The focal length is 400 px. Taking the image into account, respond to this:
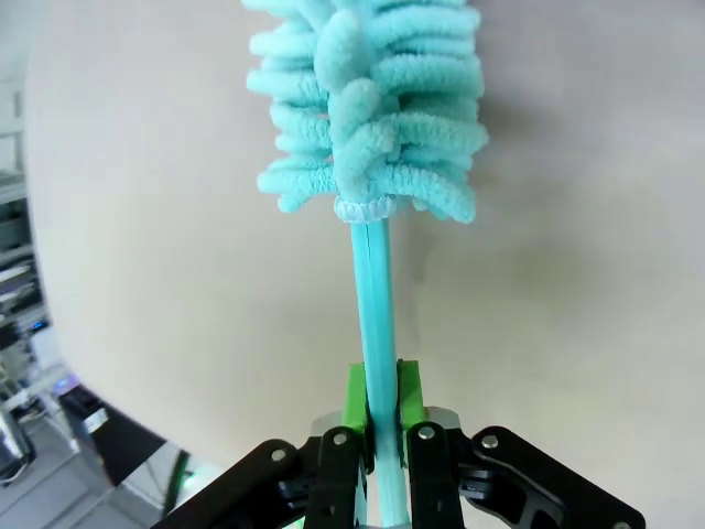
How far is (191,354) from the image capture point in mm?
276

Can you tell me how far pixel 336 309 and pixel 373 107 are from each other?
12.7 cm

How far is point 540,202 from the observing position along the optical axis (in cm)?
16.1

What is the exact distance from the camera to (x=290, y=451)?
0.100 m

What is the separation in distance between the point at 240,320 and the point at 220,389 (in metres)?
0.070

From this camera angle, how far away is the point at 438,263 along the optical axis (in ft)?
0.611

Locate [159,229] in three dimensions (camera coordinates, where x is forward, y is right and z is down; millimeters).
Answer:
(248, -132, -28)

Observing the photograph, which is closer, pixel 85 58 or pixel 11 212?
pixel 85 58

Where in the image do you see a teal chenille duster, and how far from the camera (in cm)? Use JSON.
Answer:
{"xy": [369, 99], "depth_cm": 10.8}

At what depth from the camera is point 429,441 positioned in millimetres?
98

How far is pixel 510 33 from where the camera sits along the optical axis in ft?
0.465

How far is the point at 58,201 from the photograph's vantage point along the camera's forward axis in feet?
0.952

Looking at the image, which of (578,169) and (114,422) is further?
(114,422)

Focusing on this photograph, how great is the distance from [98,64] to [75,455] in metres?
3.918

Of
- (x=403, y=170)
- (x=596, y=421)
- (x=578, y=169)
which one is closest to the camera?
(x=403, y=170)

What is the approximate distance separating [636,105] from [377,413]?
0.536ft

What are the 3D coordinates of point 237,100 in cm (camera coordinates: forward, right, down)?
(19.7, -6.3, -9.2)

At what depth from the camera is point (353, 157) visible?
0.112 metres
